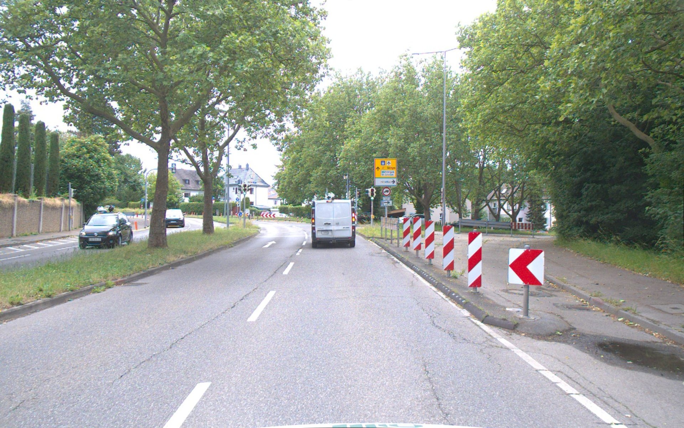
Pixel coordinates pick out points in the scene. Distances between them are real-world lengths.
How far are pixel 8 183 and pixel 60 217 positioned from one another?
190 inches

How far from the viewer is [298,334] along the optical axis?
7271 millimetres

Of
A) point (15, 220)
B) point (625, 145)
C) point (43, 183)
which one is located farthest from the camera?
point (43, 183)

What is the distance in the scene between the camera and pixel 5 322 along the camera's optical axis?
26.9 ft

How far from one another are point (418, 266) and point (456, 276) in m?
1.88

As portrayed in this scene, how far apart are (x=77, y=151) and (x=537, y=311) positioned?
4755 centimetres

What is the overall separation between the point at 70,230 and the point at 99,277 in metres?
36.3

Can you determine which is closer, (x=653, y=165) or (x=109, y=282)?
(x=109, y=282)

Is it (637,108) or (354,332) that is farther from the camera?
(637,108)

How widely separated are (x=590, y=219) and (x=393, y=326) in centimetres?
1763

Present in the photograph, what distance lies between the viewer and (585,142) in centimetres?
2339

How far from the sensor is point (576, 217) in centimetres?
2309

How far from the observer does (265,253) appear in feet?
70.9

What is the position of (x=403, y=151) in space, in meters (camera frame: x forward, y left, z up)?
(63.43, -6.20, 6.23)

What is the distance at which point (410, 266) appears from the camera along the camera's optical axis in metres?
15.8

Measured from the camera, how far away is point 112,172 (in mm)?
52249

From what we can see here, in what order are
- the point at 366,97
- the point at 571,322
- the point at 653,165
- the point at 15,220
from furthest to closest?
the point at 366,97, the point at 15,220, the point at 653,165, the point at 571,322

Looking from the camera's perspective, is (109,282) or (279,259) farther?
(279,259)

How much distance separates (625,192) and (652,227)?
1655mm

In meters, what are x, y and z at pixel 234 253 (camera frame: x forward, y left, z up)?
(22.19, 4.35, -1.57)

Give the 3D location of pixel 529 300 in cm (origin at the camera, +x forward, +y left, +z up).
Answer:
(1066, -337, -159)

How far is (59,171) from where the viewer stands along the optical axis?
4713 cm

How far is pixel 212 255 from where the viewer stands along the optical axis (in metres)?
21.1
